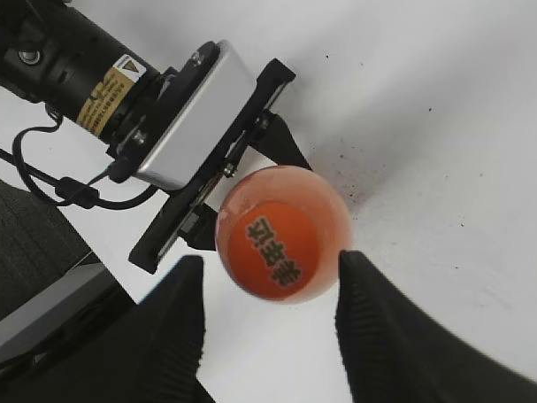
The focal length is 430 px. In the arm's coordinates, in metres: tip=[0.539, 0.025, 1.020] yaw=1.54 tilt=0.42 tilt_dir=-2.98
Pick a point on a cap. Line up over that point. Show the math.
Cap: pixel (275, 251)
Spot straight below the gripper: (273, 279)
Error right in the picture ≈ 0.001 m
Error up in the picture ≈ 0.009 m
Picture right, in the arm's axes = (cos(yaw), sin(yaw)) = (cos(1.54), sin(1.54)) = (0.031, 1.000)
Picture up, in the arm's axes = (-sin(yaw), cos(yaw)) = (-1.000, 0.031)
Move = error right * picture right + error up * picture up = 0.001 * (0.031, 1.000) + 0.009 * (-1.000, 0.031) = (-0.009, 0.001) m
Target = tip + move = (0.539, 0.025) + (-0.009, 0.001) = (0.530, 0.026) m
Distance to move = sqrt((-0.009)^2 + 0.001^2) = 0.009 m
Lined up already (within 0.02 m)? 0.009 < 0.02, so yes
